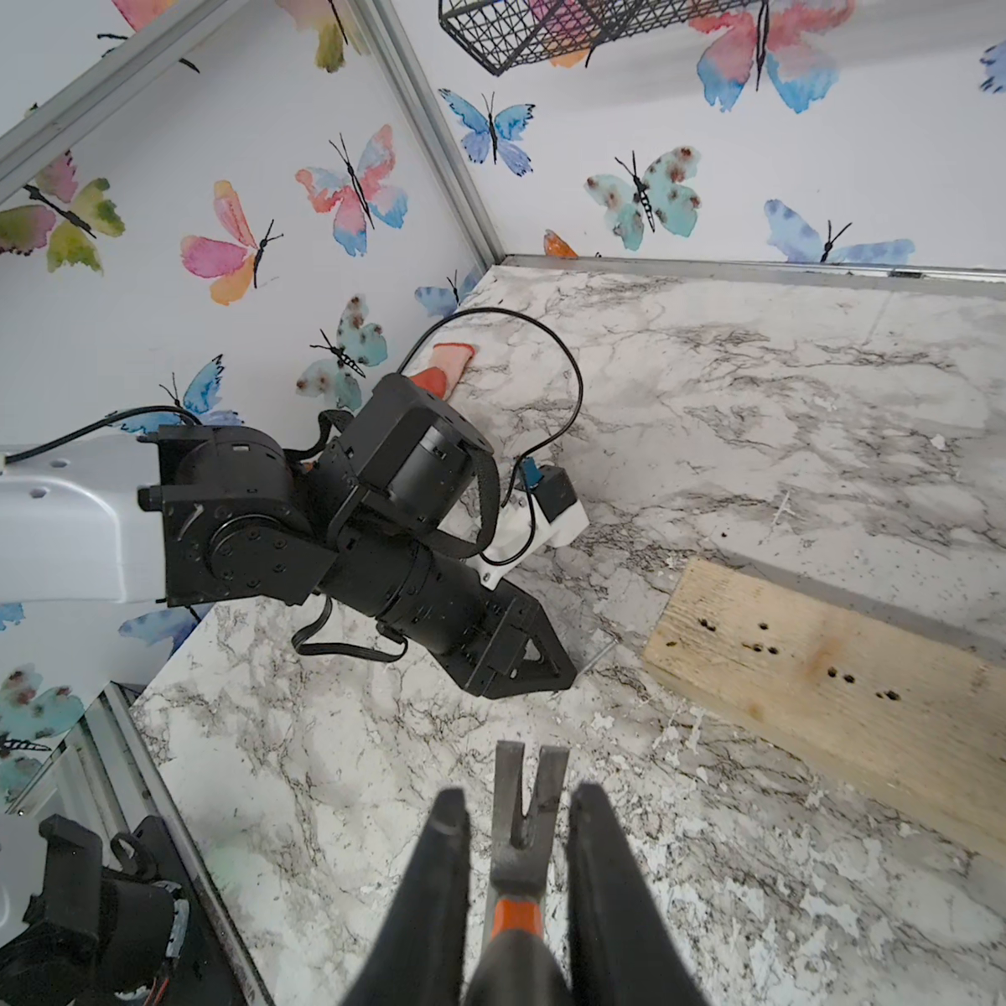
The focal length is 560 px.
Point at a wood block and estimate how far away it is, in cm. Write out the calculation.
Location: (854, 690)
Endpoints: (833, 777), (891, 625)
Apparent size = sqrt((891 - 833)^2 + (777 - 625)^2) = 163 px
Actual size: about 8.5 cm
Depth = focal length * actual size / apparent size = 560 * 8.5 / 163 = 29.2 cm
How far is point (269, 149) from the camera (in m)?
0.634
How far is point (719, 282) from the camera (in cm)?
59.8
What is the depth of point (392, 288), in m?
0.786
